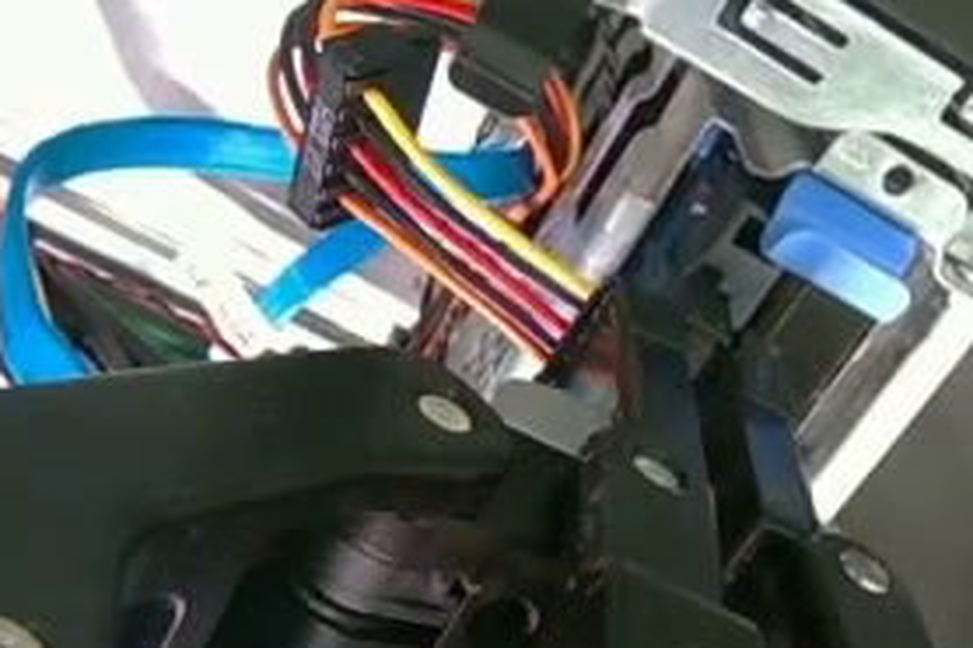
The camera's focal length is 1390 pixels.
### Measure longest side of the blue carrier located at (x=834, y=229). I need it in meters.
Around 0.017 meters long.

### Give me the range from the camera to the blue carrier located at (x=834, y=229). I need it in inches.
5.9 inches or so.

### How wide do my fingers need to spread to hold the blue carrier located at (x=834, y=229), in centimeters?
It's about 1.0 centimeters across.

